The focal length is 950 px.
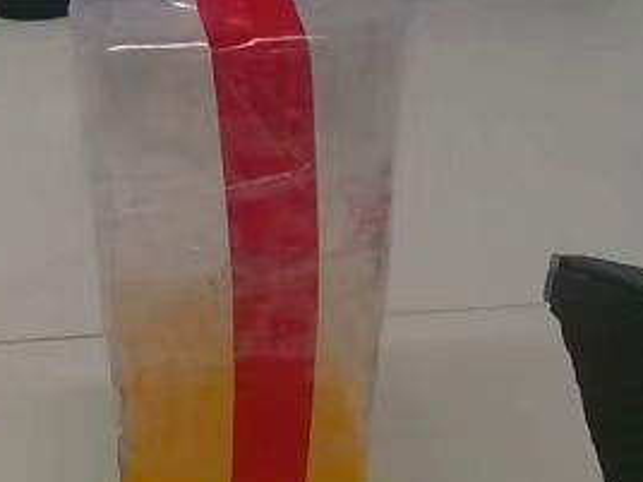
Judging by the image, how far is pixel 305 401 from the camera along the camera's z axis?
13.9 centimetres

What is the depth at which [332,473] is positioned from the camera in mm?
149

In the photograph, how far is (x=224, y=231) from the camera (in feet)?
0.400

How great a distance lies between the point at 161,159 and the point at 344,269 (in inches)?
1.22

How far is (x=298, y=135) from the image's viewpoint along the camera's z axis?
119 mm

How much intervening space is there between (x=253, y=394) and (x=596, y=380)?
53mm

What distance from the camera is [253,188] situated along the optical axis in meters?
0.120

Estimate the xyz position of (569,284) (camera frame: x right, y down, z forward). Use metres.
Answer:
(0.025, 0.004, 0.101)

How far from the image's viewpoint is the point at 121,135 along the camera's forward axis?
11.3cm

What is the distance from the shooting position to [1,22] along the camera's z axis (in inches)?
17.53

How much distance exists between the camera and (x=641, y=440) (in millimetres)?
91

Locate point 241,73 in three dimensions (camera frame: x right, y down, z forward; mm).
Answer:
(-10, -20, 113)

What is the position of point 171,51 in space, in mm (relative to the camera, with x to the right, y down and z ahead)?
(-18, -22, 110)

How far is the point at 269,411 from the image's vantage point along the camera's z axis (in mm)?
138
